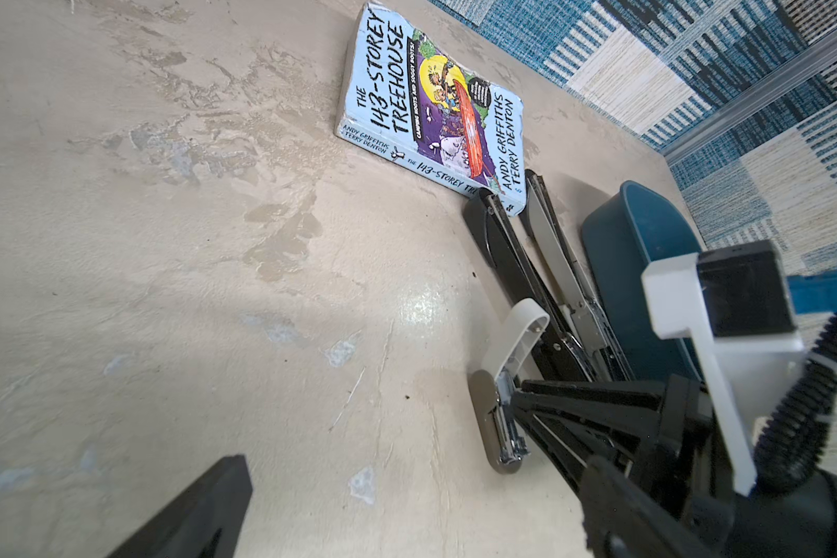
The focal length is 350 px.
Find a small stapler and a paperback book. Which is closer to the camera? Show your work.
Small stapler: pixel (498, 436), depth: about 23.8 cm
Paperback book: pixel (434, 104), depth: about 33.1 cm
Depths: 23.8 < 33.1
Closer to the camera: small stapler
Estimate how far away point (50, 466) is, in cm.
13.8
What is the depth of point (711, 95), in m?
0.702
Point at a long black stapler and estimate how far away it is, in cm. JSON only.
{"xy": [506, 256], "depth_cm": 30.6}
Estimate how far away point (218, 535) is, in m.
0.082
